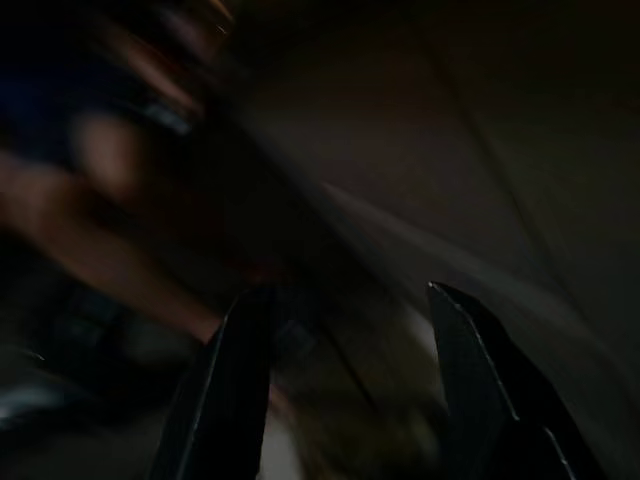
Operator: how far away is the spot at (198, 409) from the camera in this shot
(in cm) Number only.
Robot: 6.5
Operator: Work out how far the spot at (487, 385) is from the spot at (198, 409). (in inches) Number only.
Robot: 2.0
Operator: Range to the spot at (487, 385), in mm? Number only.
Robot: 73
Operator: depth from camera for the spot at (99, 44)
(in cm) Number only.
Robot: 93.8
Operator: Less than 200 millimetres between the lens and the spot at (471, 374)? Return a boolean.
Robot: true
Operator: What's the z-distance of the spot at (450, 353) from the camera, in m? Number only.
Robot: 0.092
